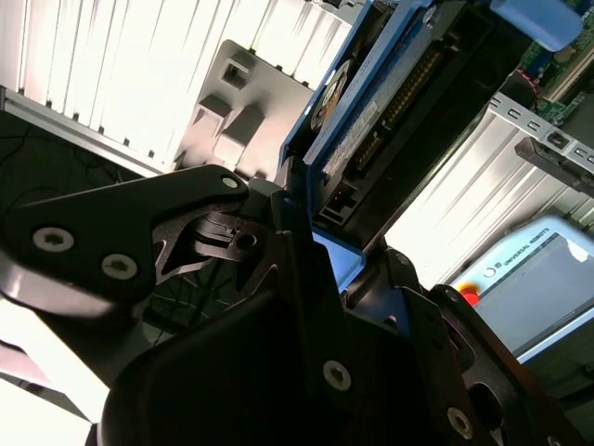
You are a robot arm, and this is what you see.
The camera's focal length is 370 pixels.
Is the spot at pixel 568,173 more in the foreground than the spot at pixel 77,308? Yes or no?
no
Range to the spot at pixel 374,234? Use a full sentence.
The spot at pixel 374,234 has a depth from the camera of 131 mm.
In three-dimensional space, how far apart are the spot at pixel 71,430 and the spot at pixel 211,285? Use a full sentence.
A string stretched from the spot at pixel 71,430 to the spot at pixel 211,285 would measure 1006 mm.
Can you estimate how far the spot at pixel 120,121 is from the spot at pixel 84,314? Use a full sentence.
The distance from the spot at pixel 84,314 to the spot at pixel 120,121 is 544 mm.
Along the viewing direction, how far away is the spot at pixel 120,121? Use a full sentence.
The depth of the spot at pixel 120,121 is 537 mm.
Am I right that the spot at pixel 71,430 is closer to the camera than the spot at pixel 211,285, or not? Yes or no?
yes
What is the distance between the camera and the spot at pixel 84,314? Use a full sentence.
The spot at pixel 84,314 is at a depth of 66 mm.
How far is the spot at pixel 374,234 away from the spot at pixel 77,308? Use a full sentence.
The direct distance between the spot at pixel 374,234 and the spot at pixel 77,308 works out to 95 mm.
